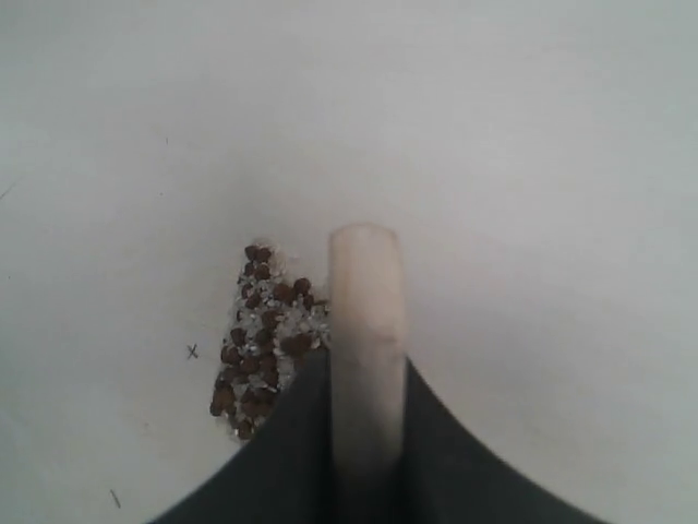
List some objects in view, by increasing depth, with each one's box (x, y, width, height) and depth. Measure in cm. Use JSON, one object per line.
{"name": "brown round seed", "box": [261, 369, 18, 19], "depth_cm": 22.5}
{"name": "brown round seed", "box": [260, 353, 17, 18], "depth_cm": 22.8}
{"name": "brown round seed", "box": [293, 278, 18, 17], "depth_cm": 22.9}
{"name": "brown round seed", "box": [261, 309, 19, 21], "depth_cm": 23.1}
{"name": "brown round seed", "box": [254, 329, 19, 17], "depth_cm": 23.2}
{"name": "brown round seed", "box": [273, 283, 21, 23], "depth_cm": 23.4}
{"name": "brown round seed", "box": [240, 356, 20, 18], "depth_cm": 23.7}
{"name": "brown round seed", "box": [245, 291, 17, 18], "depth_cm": 24.3}
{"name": "brown round seed", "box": [230, 327, 16, 20], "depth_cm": 24.5}
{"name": "brown round seed", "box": [254, 264, 16, 17], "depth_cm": 24.6}
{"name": "brown round seed", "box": [220, 346, 21, 19], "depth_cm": 24.7}
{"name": "brown round seed", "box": [255, 247, 18, 16], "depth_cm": 24.9}

